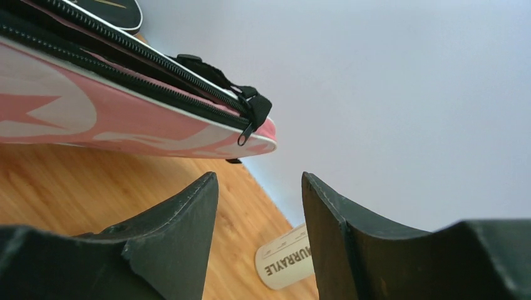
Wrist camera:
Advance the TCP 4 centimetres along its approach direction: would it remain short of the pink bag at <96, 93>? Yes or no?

No.

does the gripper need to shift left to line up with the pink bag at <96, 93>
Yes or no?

Yes.

